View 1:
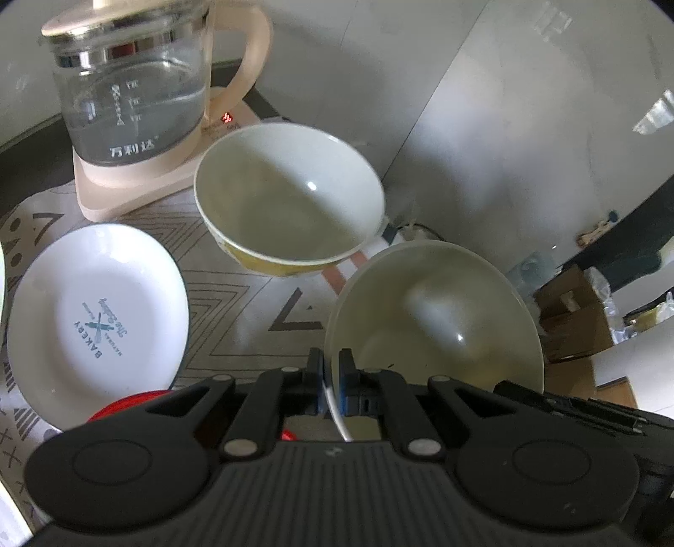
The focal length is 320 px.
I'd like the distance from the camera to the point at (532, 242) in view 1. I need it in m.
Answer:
0.739
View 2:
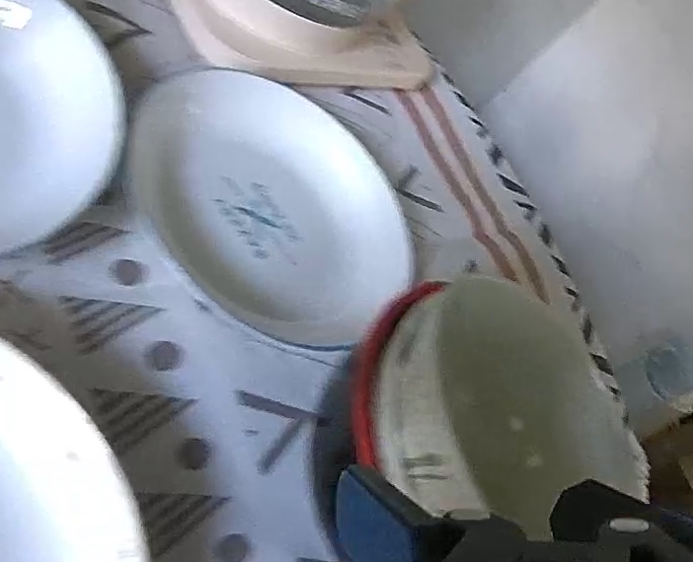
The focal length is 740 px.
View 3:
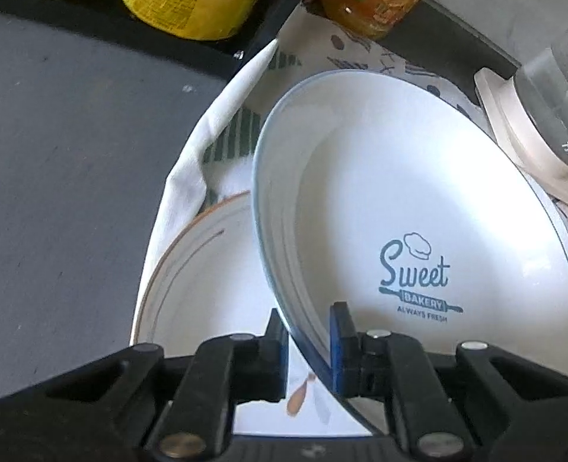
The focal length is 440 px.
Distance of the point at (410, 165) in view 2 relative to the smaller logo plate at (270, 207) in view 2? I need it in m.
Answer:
0.160
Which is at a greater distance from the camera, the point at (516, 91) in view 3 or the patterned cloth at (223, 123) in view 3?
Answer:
point at (516, 91) in view 3
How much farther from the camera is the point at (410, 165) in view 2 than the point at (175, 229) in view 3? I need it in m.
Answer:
0.319
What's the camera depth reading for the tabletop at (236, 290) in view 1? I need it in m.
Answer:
0.266
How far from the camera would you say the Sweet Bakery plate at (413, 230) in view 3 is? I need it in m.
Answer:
0.225
